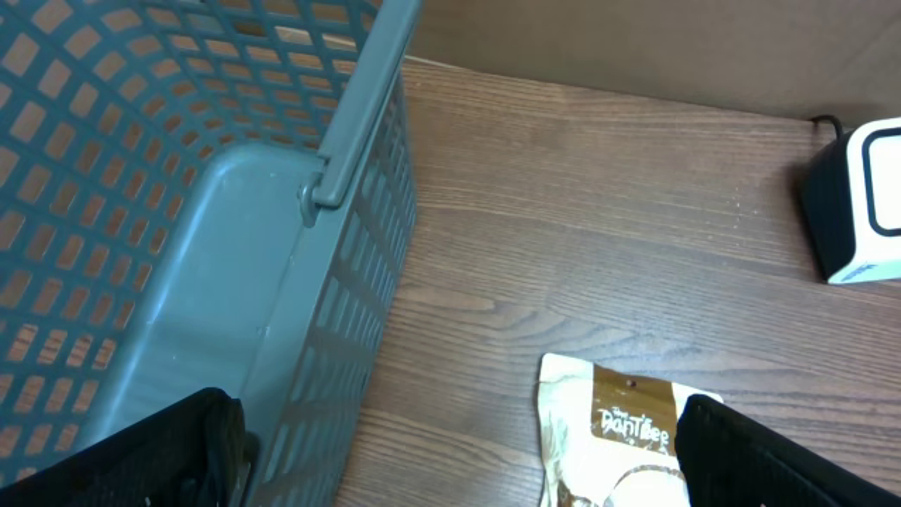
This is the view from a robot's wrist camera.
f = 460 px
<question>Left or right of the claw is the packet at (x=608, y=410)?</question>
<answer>right</answer>
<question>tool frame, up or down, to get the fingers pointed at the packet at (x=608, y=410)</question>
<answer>down</answer>
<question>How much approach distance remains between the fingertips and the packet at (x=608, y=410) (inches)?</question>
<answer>~8.1 in</answer>
